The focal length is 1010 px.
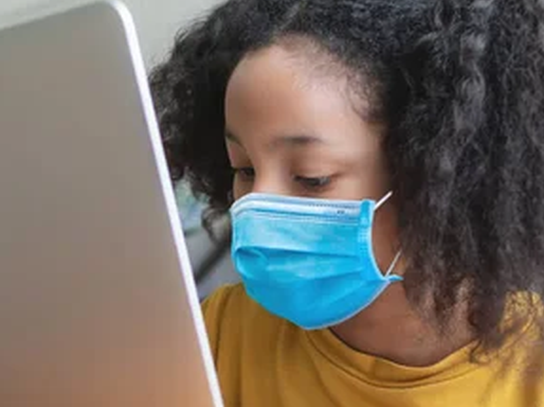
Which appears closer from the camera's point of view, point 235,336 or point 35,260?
point 35,260

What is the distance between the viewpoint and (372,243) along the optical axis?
39.9 inches

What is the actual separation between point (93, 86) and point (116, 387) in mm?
164

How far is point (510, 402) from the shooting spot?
3.15 ft

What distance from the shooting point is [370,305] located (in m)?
1.05

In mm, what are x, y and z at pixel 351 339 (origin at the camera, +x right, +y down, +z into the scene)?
(84, 145, 1069)

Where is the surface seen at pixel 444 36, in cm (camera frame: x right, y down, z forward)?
(17, -16, 100)

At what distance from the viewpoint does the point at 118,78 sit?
513mm

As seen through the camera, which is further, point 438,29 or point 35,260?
point 438,29

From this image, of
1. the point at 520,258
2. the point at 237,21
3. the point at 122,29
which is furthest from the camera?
the point at 237,21

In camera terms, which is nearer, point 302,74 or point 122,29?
point 122,29

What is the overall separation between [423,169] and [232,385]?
0.34m

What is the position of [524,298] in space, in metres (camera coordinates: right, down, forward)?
(0.24, 0.09, 0.97)

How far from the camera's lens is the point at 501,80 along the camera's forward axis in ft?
3.14

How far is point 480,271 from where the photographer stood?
0.95 metres

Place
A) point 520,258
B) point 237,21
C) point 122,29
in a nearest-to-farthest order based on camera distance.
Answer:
1. point 122,29
2. point 520,258
3. point 237,21

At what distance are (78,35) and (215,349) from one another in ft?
2.28

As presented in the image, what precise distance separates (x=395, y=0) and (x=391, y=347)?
36cm

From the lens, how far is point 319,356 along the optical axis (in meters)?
1.06

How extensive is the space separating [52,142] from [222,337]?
662 mm

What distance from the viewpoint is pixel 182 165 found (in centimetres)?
131

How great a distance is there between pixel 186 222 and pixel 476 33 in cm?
172

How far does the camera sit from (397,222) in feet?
3.34
